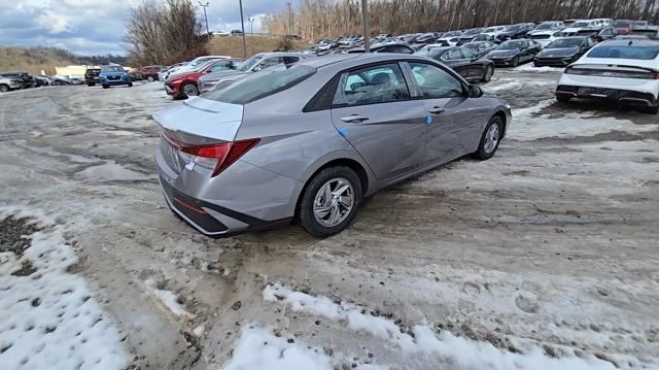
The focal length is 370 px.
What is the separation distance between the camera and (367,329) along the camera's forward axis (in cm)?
239

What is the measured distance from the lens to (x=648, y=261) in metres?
2.94

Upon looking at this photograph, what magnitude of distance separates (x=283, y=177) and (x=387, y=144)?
3.98 feet

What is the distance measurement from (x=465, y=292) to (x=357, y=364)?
3.29ft

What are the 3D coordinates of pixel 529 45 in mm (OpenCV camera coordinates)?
(11601, -8052, 21656)

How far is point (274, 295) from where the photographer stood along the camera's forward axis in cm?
274

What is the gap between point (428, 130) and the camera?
160 inches

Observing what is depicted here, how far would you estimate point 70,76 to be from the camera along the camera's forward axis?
49.2 meters

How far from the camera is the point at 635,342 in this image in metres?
2.19

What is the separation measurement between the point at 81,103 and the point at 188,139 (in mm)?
15824

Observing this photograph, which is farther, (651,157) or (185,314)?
(651,157)

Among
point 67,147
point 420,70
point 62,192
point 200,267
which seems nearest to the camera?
point 200,267

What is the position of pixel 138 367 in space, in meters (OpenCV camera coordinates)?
(-1.11, 1.06, 2.18)

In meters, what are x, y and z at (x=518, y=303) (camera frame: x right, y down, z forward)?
(1.28, 0.80, 2.54)

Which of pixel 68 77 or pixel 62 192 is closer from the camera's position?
pixel 62 192

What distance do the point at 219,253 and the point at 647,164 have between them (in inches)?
220

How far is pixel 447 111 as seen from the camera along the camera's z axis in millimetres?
4266

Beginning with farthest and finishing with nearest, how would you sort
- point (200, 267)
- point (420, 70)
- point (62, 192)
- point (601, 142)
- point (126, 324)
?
point (601, 142)
point (62, 192)
point (420, 70)
point (200, 267)
point (126, 324)

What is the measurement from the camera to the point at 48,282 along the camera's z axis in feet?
9.64

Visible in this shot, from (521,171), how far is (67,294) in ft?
16.7

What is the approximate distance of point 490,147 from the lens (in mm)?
5414

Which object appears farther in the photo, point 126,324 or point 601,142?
point 601,142

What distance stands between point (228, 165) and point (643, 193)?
446cm
